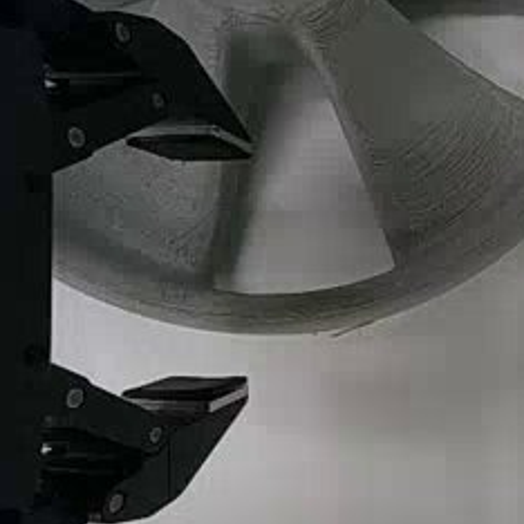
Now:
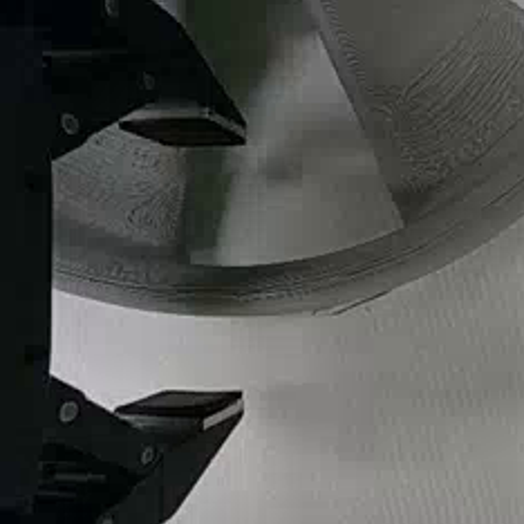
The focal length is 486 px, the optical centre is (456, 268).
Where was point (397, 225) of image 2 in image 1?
[390, 265]
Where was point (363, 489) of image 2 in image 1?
[353, 481]
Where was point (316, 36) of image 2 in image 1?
[329, 103]
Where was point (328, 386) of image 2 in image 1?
[328, 392]
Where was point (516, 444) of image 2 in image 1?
[483, 450]
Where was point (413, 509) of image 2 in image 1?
[393, 500]
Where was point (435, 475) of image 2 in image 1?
[414, 473]
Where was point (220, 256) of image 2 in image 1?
[245, 279]
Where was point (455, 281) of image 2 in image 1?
[440, 309]
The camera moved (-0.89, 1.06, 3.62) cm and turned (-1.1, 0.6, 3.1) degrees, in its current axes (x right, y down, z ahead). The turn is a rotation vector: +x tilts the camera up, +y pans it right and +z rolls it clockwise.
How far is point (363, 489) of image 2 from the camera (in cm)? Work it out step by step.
Same point in image 1: (353, 481)
Lens distortion: small
Corrected for the turn = (353, 481) rotated by (1.1, -0.6, -3.1) degrees = (360, 476)
Shift in y = 476 - 489 = -13 px
Pixels from centre = 476 - 268 = 208 px
Depth = (focal length * move down - pixels from centre * move ahead) / shift = (486 * 1.06 - 208 * 3.62) / (-13) = (515.16 - 752.96) / (-13) = -237.8 / (-13) = 18.3 cm
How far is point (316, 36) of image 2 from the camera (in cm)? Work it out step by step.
Same point in image 1: (329, 103)
Lens distortion: small
Corrected for the turn = (329, 103) rotated by (1.1, -0.6, -3.1) degrees = (314, 99)
Shift in y = 99 - 36 = 63 px
Pixels from centre = 99 - 268 = -169 px
Depth = (focal length * move down - pixels from centre * move ahead) / shift = (486 * 1.06 - (-169) * 3.62) / 63 = (515.16 - (-611.78)) / 63 = 1126.94 / 63 = 17.9 cm
